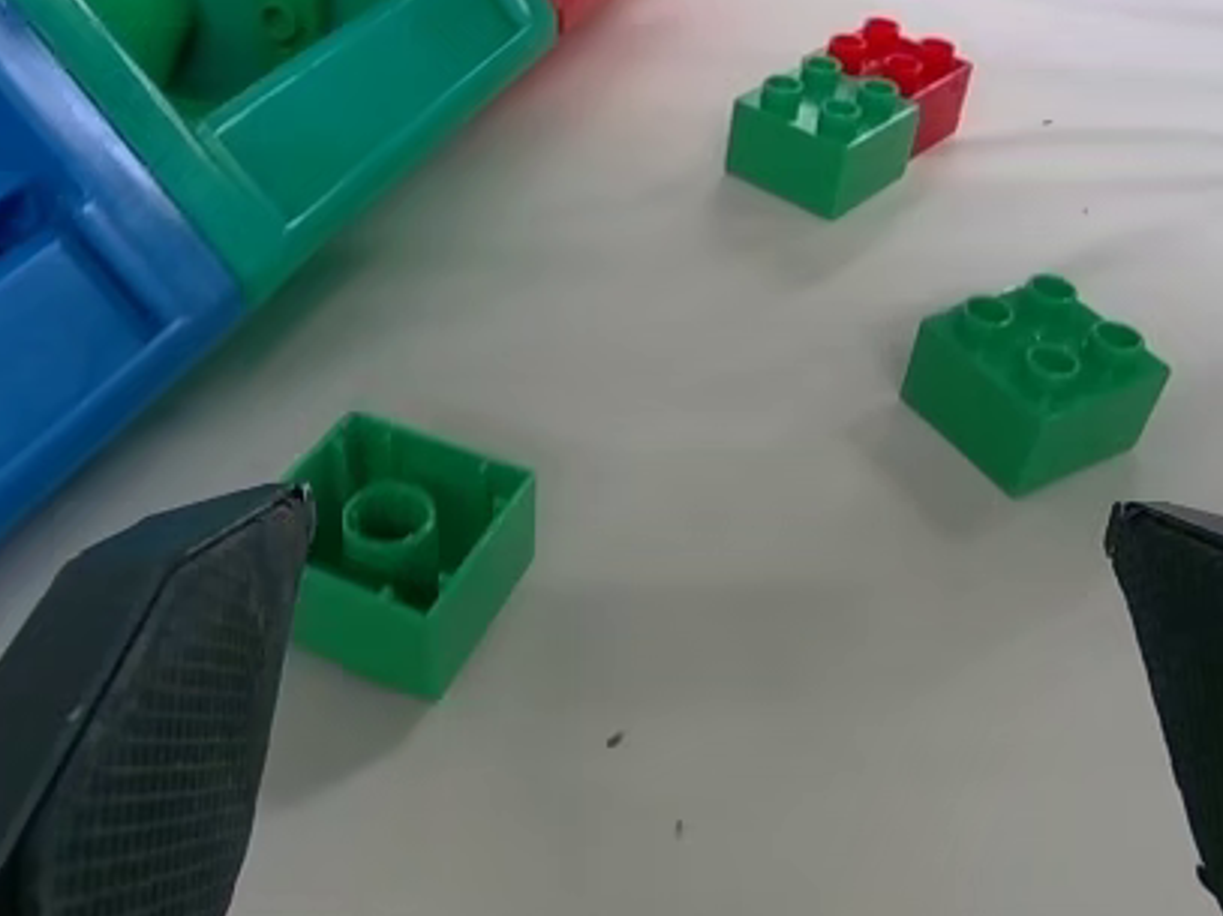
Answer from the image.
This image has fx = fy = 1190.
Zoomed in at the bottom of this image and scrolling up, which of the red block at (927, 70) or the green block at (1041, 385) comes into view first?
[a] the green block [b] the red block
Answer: [a]
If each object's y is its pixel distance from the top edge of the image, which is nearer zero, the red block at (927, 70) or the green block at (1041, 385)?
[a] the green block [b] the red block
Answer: [b]
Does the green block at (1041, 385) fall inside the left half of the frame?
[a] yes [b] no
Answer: [b]
